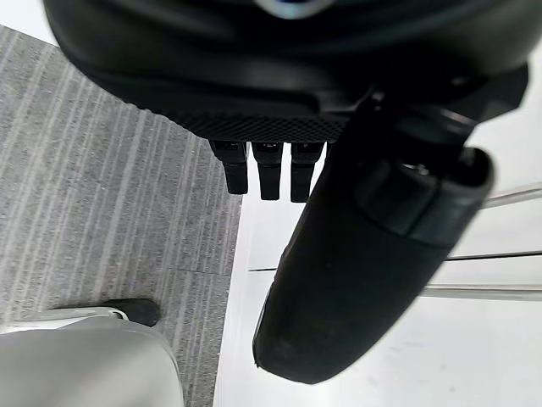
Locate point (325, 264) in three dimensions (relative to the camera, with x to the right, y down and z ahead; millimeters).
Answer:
(10, 12, 62)

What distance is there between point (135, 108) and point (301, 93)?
728 mm

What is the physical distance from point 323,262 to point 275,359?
0.038 m

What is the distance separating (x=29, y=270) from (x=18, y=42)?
19.37 inches

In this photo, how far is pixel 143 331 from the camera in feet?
0.743

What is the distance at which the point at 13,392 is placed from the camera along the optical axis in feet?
0.500

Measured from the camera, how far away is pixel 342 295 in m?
0.064

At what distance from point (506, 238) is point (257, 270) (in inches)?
17.35

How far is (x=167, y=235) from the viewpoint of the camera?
0.614 metres

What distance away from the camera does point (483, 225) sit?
0.661 feet

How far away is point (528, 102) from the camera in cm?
19.4

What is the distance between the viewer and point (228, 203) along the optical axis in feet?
2.297

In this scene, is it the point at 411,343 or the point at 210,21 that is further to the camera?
the point at 411,343

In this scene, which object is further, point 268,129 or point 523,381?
point 523,381

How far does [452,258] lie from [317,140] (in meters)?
0.199

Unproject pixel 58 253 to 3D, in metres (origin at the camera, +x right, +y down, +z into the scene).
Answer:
(-0.458, 0.080, 0.513)

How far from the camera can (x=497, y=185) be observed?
201 millimetres

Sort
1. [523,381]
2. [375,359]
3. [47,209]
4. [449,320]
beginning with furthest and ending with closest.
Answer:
1. [47,209]
2. [375,359]
3. [449,320]
4. [523,381]

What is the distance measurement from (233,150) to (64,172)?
0.621m

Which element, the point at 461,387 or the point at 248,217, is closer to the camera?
the point at 461,387

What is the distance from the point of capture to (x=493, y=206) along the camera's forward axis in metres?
0.198

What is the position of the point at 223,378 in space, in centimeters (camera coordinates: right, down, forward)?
(-13.8, 37.3, 57.7)

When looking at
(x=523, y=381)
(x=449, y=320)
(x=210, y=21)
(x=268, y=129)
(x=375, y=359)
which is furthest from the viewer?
(x=375, y=359)
